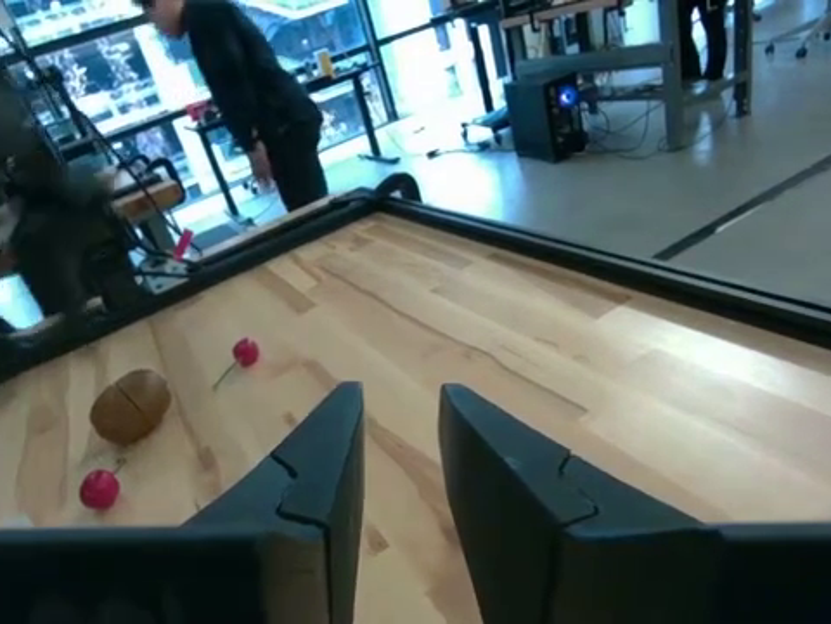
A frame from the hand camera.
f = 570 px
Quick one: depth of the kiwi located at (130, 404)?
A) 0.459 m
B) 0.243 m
A

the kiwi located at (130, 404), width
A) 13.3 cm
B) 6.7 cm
B

